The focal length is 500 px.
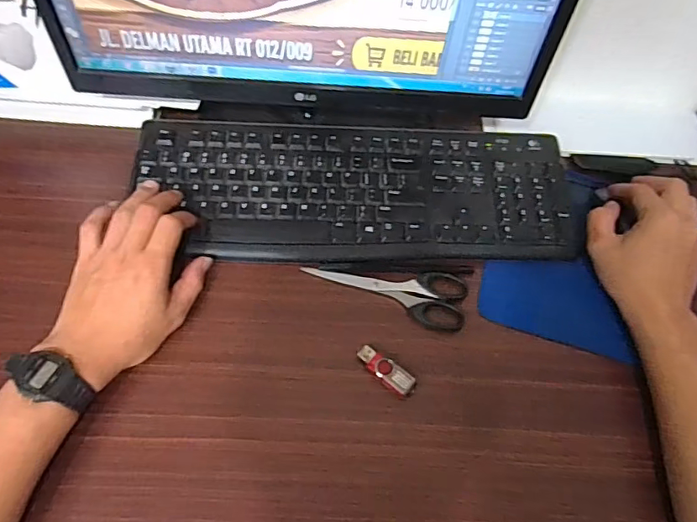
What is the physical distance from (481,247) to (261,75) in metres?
0.26

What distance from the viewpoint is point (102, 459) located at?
378 mm

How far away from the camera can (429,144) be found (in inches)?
20.88

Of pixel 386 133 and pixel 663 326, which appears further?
pixel 386 133

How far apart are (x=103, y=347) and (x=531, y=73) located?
433 mm

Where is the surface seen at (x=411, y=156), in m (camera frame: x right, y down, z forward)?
(0.066, -0.108, 0.523)

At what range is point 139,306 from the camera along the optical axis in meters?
0.40

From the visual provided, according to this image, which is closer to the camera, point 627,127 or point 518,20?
point 518,20

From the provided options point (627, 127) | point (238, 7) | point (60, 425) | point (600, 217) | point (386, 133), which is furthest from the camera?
point (627, 127)

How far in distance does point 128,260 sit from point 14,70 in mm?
260

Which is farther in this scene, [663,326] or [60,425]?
[663,326]

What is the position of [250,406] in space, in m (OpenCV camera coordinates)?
(-0.079, 0.118, 0.408)

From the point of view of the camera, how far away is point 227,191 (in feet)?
1.61

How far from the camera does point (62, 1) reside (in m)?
0.41

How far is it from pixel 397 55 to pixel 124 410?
37.6 centimetres

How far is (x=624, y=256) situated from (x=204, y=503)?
409mm

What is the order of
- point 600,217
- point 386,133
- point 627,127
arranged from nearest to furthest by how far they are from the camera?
point 600,217, point 386,133, point 627,127

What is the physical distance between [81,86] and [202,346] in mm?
268

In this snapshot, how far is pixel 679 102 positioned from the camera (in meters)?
0.61

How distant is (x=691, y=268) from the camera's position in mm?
443

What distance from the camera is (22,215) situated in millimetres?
557

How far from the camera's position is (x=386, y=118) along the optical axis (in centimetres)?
57.7

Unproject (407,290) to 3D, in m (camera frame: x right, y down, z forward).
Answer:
(0.055, 0.028, 0.469)
